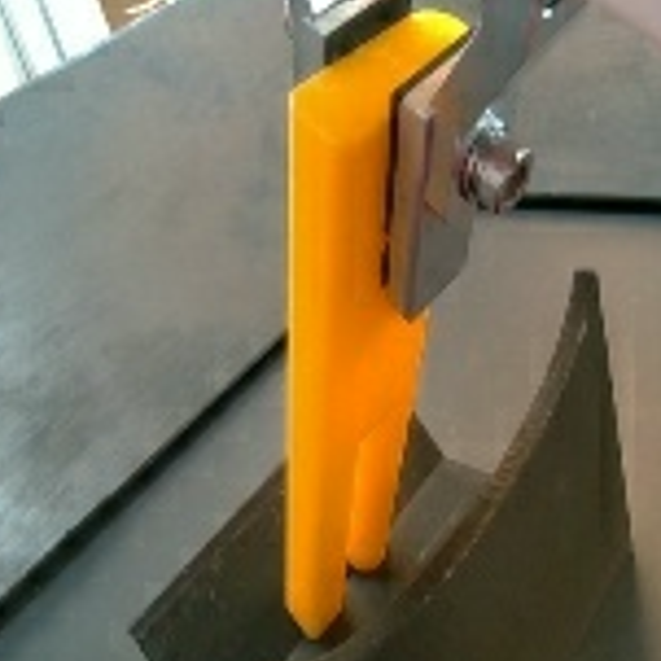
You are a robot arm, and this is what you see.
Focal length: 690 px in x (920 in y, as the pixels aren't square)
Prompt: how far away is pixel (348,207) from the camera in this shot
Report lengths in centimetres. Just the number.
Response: 13.0

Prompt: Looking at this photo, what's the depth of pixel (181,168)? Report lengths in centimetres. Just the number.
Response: 42.8

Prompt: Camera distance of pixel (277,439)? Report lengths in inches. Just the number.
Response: 13.3

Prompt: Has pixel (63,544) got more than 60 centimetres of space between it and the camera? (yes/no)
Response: No.

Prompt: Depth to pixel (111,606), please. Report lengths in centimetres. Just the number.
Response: 29.2

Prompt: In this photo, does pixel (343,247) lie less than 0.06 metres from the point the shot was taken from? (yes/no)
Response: No.

